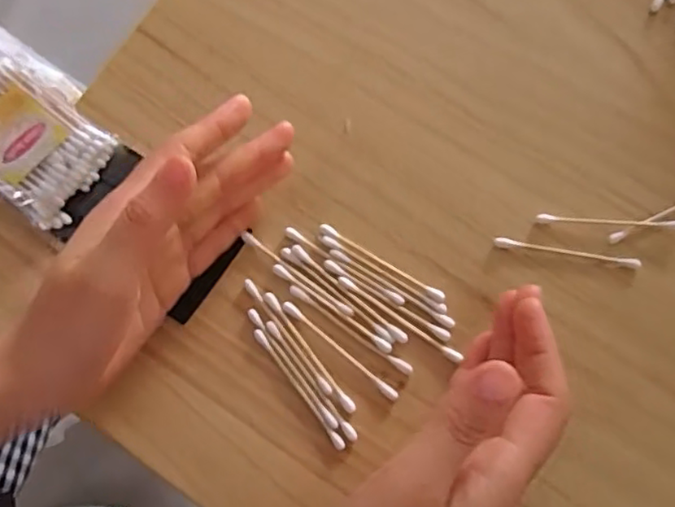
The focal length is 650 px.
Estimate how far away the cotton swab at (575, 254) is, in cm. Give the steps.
Edge pixels: (493, 241), (641, 266)
Actual size ≈ 7.2 cm
Size in pixels = √((641 - 493)² + (266 - 241)²) = 150 px
Depth = focal length × actual size / size in pixels = 650 × 7.2 / 150 = 31.2 cm
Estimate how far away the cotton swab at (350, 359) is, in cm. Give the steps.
Edge pixels: (283, 303), (398, 399)
Actual size ≈ 7.1 cm
Size in pixels = √((398 - 283)² + (399 - 303)²) = 150 px
Depth = focal length × actual size / size in pixels = 650 × 7.1 / 150 = 30.8 cm
